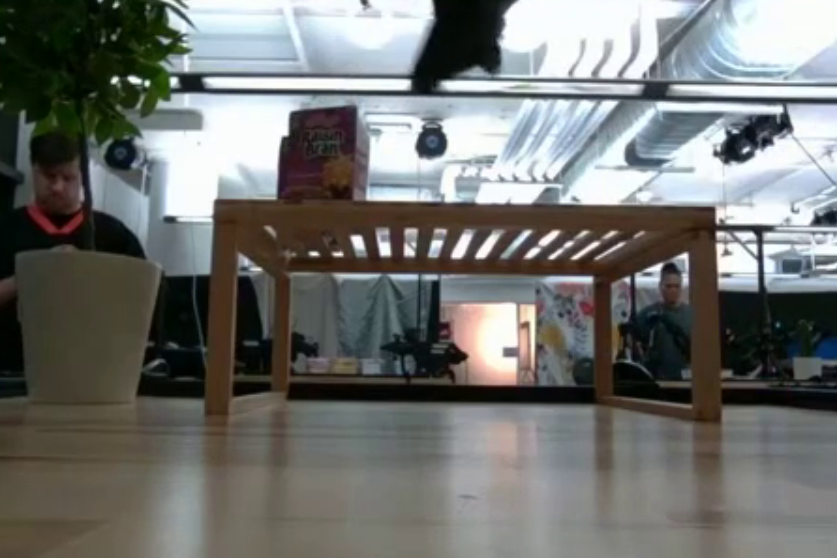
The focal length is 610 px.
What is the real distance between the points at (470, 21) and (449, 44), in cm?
2.6
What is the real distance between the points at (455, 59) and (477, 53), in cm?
2.2
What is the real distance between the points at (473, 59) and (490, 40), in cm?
5.5
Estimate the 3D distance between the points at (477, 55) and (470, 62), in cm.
1.0
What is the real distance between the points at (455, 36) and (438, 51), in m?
0.020
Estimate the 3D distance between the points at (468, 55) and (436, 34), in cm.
4.7
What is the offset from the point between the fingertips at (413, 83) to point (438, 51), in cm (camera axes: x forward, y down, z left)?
-2.6, -2.0, -2.2
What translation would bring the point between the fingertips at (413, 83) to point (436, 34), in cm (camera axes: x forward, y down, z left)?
-2.6, -3.5, -2.0
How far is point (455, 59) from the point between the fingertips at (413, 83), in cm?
4.9
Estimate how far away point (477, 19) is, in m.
0.534
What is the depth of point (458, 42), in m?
0.553
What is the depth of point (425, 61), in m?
0.568
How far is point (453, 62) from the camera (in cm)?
59.5
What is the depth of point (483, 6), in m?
0.540
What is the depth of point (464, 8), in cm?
53.5
